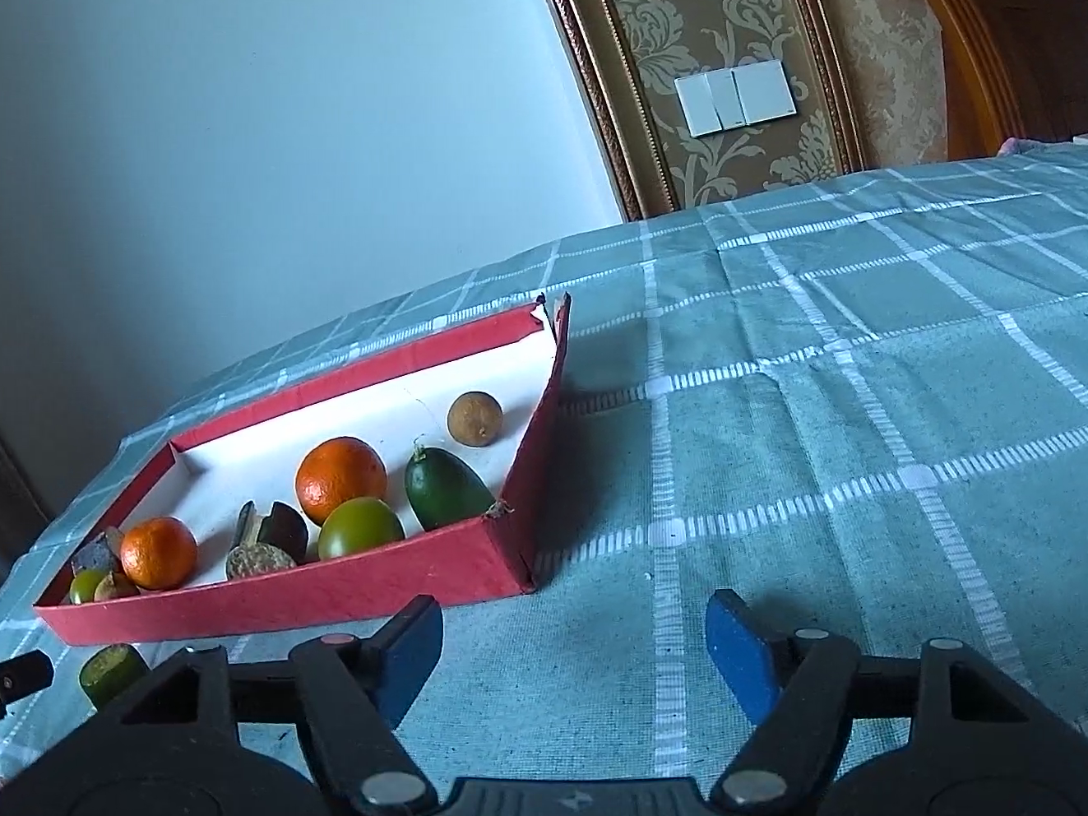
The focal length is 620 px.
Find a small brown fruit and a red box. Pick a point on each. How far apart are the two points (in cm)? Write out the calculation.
Small brown fruit: at (475, 420), depth ≈ 28.4 cm
Red box: at (319, 600), depth ≈ 20.9 cm
Gap in the image plane ≈ 8.5 cm
Depth gap = 28.4 - 20.9 = 7.5 cm
Distance = √(gap in the image plane² + depth gap²) = √(8.5² + 7.5²) = 11.3 cm
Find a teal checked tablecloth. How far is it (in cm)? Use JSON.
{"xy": [911, 406], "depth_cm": 21.7}
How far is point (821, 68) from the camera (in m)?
0.735
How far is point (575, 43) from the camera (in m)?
0.673
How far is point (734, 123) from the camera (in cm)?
76.4
